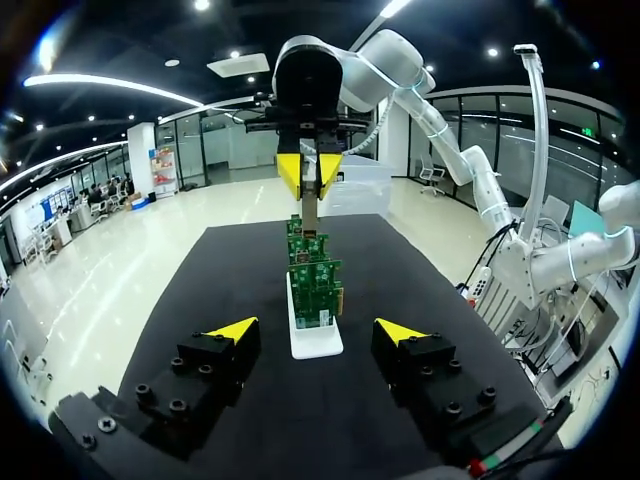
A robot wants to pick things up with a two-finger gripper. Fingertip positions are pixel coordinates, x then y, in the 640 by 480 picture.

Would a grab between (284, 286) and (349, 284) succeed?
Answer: No

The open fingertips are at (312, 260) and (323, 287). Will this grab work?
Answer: Yes

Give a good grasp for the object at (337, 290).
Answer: [[282, 276], [347, 272]]

